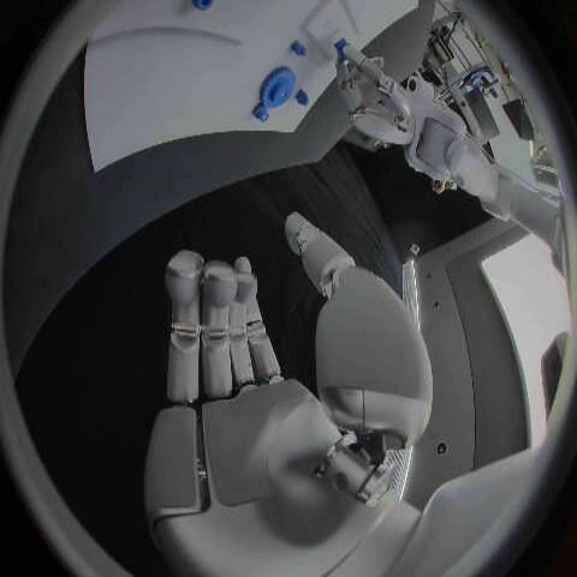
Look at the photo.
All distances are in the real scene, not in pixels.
Prompt: From the spot at x=194, y=143, how far is the spot at x=165, y=207?
Response: About 0.111m

Prompt: How far is the spot at x=154, y=208 from me, looking through this camera?
Response: About 0.206m

Prompt: I'd like the distance from the camera to the spot at x=273, y=125.
Response: About 0.260m

Prompt: Camera distance of the spot at x=165, y=207?
Response: About 0.229m

Prompt: From the camera, how far is the spot at x=194, y=143?
Response: About 0.173m

Prompt: Quick one: depth of the spot at x=227, y=155?
Response: About 0.255m

